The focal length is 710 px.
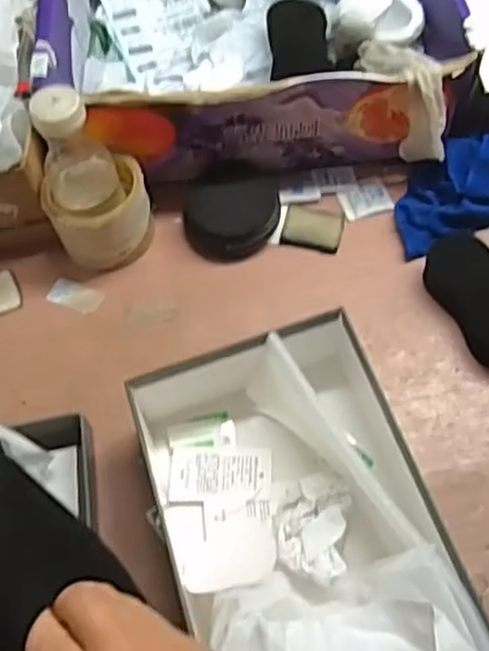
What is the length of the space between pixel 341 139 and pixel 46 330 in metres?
0.33

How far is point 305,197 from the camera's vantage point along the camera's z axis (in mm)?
712

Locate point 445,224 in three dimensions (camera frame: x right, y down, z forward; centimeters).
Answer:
(19.3, -9.6, 66.3)

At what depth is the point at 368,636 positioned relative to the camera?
43.9 centimetres

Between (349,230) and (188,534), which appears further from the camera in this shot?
(349,230)

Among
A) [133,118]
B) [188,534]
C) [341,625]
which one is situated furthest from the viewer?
[133,118]

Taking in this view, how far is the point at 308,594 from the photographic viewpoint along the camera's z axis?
0.54 metres

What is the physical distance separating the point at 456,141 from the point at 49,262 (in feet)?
1.35

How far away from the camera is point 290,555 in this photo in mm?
534

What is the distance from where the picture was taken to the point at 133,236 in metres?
0.68

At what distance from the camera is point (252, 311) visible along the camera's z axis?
665 mm

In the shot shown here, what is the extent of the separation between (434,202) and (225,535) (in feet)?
1.19

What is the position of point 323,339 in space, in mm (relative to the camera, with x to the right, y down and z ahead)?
(70, 11, 632)

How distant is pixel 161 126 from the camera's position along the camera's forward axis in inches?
25.68

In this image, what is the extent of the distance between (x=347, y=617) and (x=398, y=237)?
36.0 cm

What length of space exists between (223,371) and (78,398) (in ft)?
0.42

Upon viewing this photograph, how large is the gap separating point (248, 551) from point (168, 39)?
0.54m

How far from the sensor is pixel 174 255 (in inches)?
27.33

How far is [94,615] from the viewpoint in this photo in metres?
0.36

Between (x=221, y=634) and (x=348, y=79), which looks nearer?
(x=221, y=634)

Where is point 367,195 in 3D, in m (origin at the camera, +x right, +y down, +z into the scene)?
(0.126, -0.133, 0.709)

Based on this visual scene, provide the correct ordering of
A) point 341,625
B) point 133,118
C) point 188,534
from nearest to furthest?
point 341,625, point 188,534, point 133,118

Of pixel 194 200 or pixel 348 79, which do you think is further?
pixel 194 200
